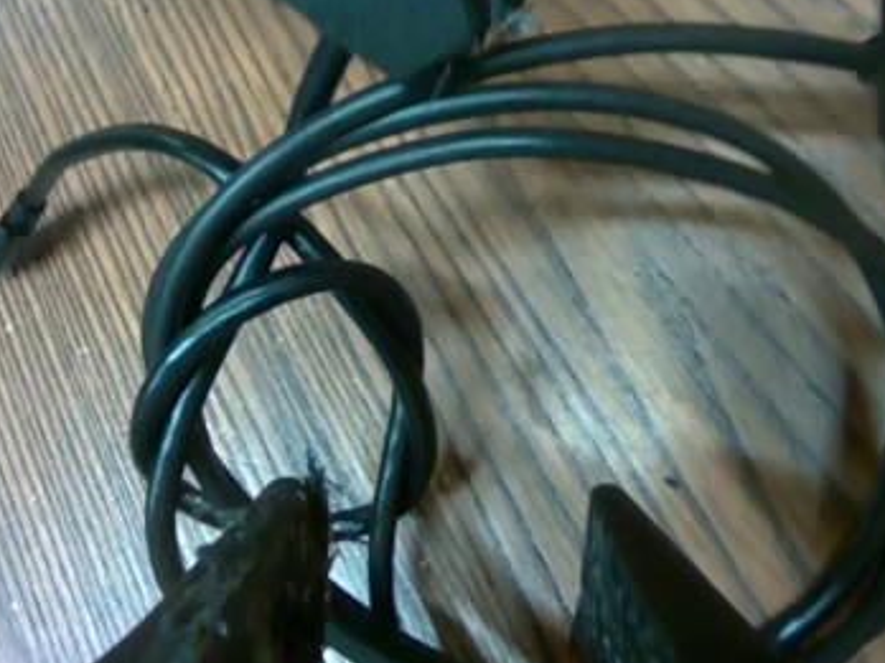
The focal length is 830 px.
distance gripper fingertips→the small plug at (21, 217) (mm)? 151 mm
